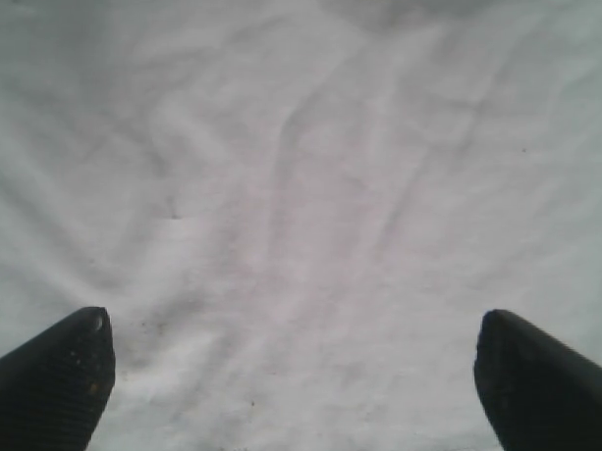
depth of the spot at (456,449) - 187 mm
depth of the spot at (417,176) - 153 mm
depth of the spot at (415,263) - 162 mm
